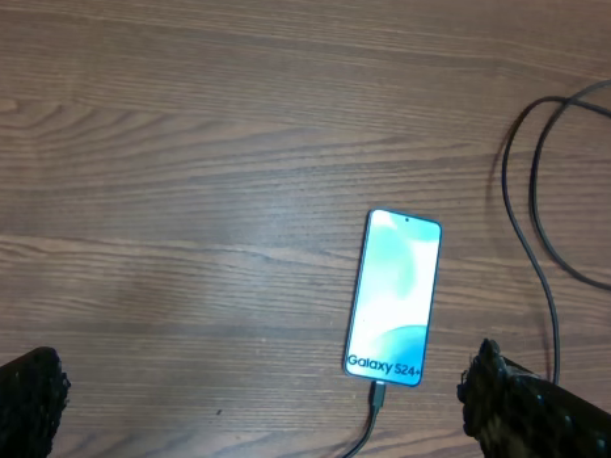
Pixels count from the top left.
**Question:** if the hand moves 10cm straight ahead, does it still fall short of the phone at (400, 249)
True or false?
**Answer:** True.

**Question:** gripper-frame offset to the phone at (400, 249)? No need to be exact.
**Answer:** It's 12cm right, 13cm down and 29cm forward in the gripper's frame.

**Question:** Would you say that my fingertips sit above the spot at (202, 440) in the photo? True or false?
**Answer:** True.

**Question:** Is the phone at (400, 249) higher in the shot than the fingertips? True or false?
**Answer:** True.

